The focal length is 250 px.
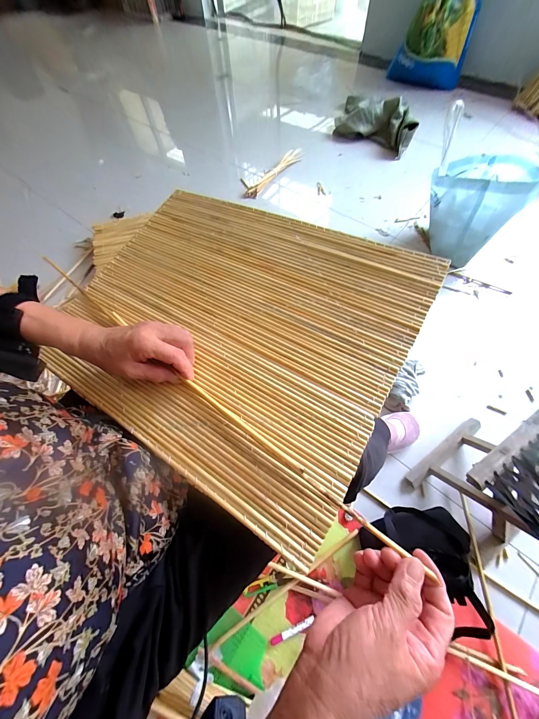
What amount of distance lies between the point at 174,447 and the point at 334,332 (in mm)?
259

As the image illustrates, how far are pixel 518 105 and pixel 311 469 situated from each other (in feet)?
8.51

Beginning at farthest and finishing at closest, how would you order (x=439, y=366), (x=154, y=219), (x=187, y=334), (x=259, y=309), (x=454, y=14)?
(x=454, y=14), (x=439, y=366), (x=154, y=219), (x=259, y=309), (x=187, y=334)

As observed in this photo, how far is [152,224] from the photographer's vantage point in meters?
0.49

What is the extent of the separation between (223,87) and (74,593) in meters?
2.48

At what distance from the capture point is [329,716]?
0.559 ft

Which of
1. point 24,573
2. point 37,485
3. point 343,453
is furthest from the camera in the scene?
point 343,453

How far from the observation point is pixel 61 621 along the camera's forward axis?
6.56 inches

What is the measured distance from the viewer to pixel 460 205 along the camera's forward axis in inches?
35.90

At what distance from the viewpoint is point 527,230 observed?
1051 mm

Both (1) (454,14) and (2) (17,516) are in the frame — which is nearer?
(2) (17,516)

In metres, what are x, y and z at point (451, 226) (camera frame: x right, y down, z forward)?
(0.682, -0.497, 0.949)

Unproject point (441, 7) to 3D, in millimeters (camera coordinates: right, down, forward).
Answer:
(1090, -2231, 1610)

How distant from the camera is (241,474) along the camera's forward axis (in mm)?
299

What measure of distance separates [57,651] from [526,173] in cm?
156.4

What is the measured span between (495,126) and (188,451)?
244.4 centimetres

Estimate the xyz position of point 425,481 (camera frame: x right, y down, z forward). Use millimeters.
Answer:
(420, 329, 685)

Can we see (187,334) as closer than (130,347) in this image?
No

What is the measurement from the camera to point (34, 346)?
0.32 m

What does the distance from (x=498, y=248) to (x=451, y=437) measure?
0.84m

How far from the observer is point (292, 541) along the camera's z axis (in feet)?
0.87

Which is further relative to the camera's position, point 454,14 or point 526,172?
point 454,14

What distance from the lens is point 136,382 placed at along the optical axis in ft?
1.20
